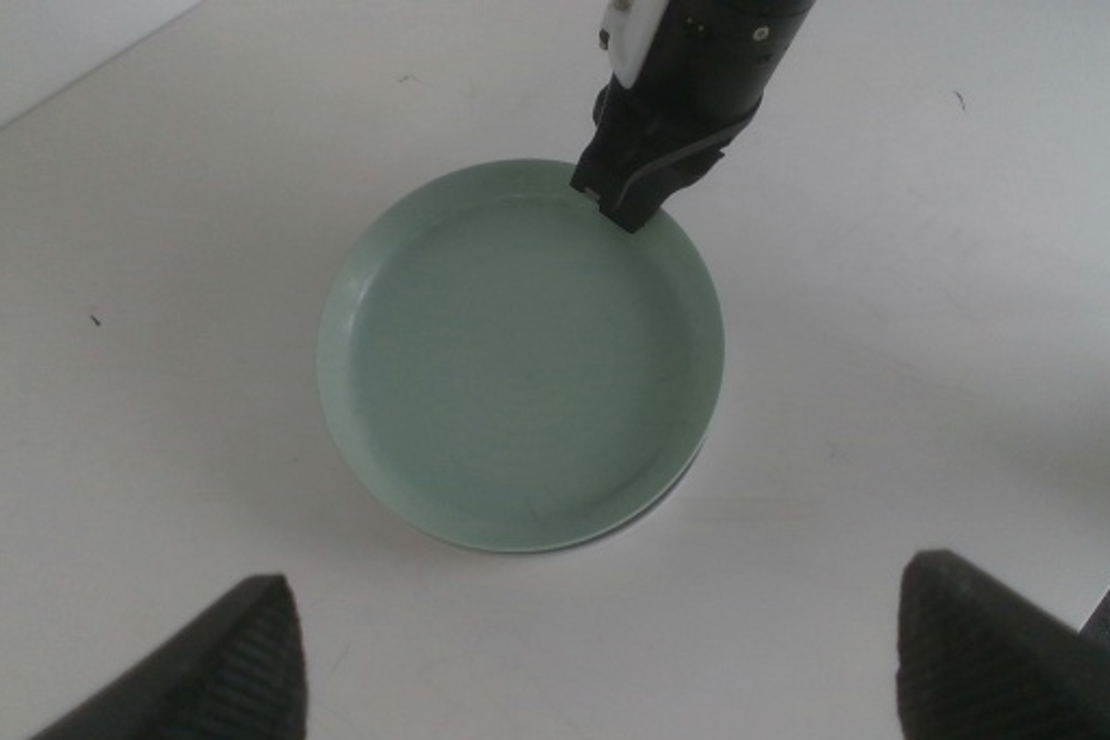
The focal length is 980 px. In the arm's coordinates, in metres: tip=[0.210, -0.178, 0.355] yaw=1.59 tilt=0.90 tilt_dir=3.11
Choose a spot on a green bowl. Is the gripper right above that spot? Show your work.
Green bowl: pixel (520, 355)
Spot straight below the gripper: below the image
Offset right in the image ≈ -0.013 m
Offset up in the image ≈ 0.207 m
Image right, in the arm's axes = (cos(yaw), sin(yaw)) = (cos(1.59), sin(1.59)) = (-0.019, 1.000)
Image up, in the arm's axes = (-sin(yaw), cos(yaw)) = (-1.000, -0.019)
Move = offset right × image right + offset up × image up = -0.013 × (-0.019, 1.000) + 0.207 × (-1.000, -0.019) = (-0.207, -0.017) m
Target = tip + move = (0.210, -0.178) + (-0.207, -0.017) = (0.003, -0.195) m
Length of the move = √((-0.207)² + (-0.017)²) = 0.208 m
Lined up (within 0.02 m)? 0.208 ≥ 0.02, so no
